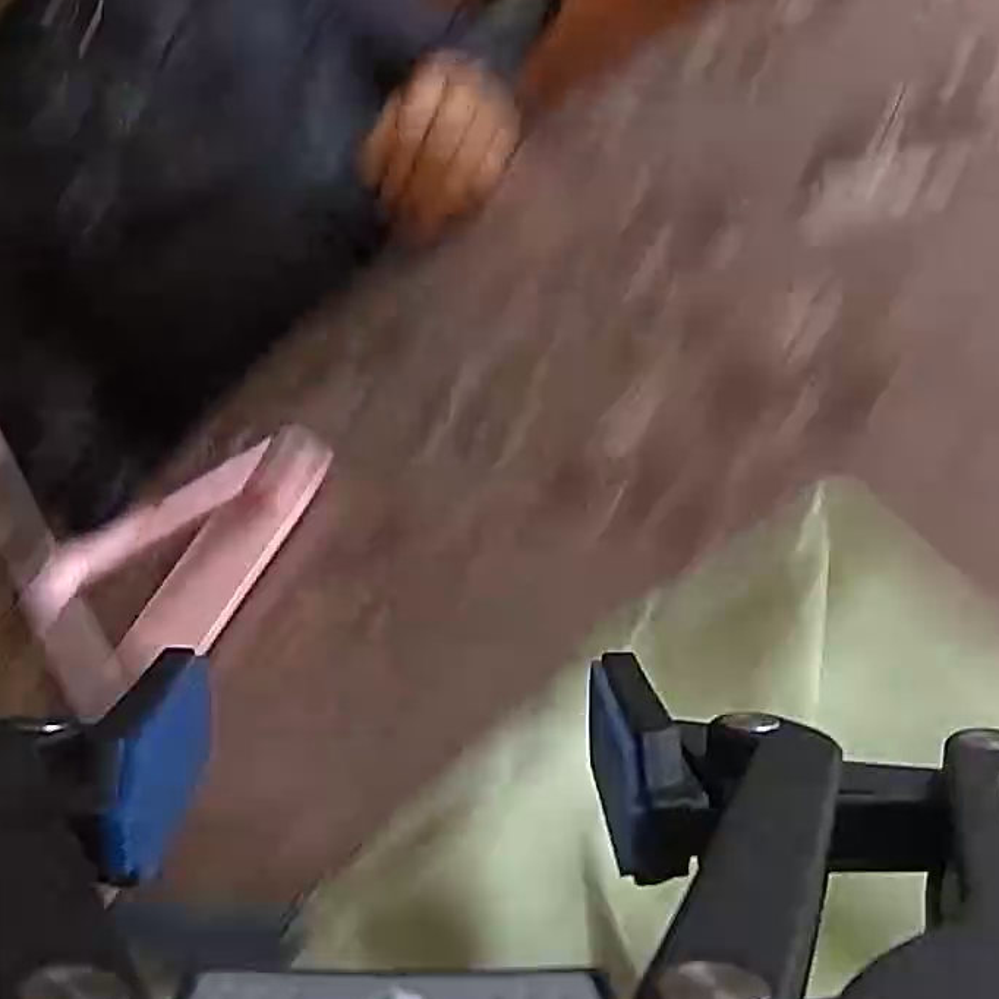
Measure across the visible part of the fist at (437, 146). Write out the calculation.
Real span ≈ 7.8 cm
Endpoints: (388, 102), (490, 194)
Apparent span = √((490 - 388)² + (194 - 102)²) = 137 px
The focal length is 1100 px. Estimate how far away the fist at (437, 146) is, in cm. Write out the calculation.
Distance = focal length × real span / apparent span = 1100 × 7.8 / 137 = 62.6 cm
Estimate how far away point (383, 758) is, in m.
0.32
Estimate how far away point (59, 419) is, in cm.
74.6
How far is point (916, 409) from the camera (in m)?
0.28
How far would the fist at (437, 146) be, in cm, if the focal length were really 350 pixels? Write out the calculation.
Distance = focal length × real span / apparent span = 350 × 7.8 / 137 = 19.9 cm
